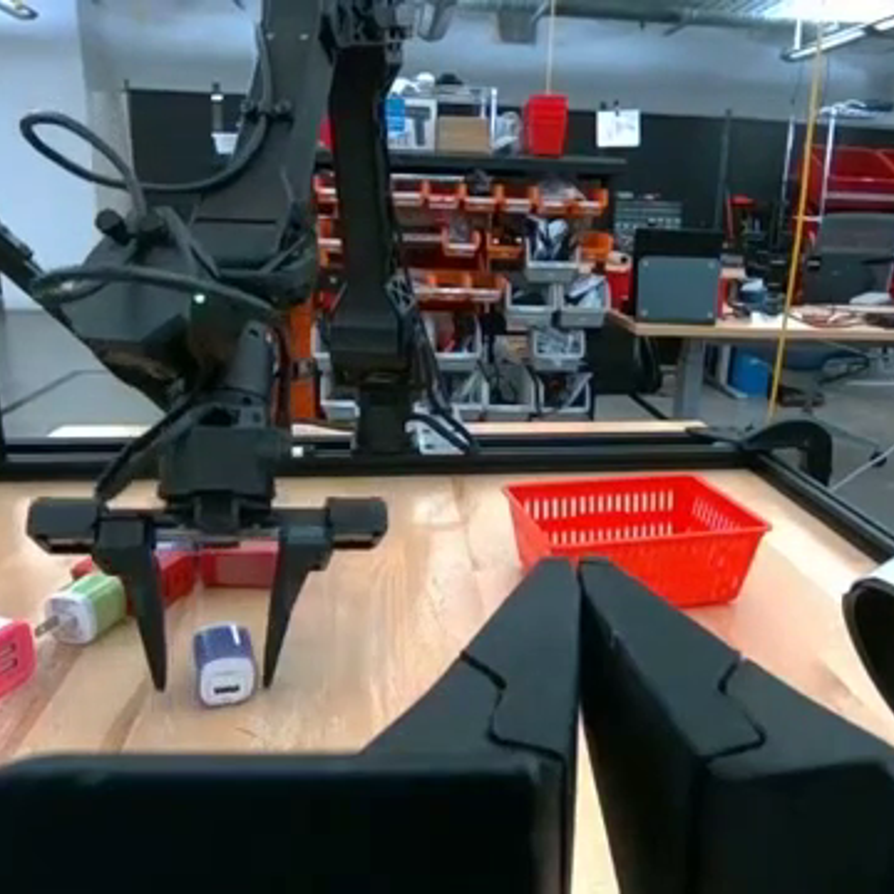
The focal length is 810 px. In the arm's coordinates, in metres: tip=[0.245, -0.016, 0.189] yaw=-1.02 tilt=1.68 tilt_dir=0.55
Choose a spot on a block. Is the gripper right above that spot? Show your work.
Block: pixel (222, 669)
Spot straight below the gripper: below the picture
Error right in the picture: about -0.147 m
Error up in the picture: about 0.271 m
Picture right, in the arm's axes = (cos(yaw), sin(yaw)) = (cos(-1.02), sin(-1.02)) = (0.523, -0.852)
Picture up, in the arm's axes = (-sin(yaw), cos(yaw)) = (0.852, 0.523)
Move = error right * picture right + error up * picture up = -0.147 * (0.523, -0.852) + 0.271 * (0.852, 0.523) = (0.154, 0.267) m
New position = tip + move = (0.245, -0.016) + (0.154, 0.267) = (0.399, 0.251) m
Length of the move = sqrt(0.154^2 + 0.267^2) = 0.308 m
Lined up (within 0.02 m)? 0.308 >= 0.02, so no
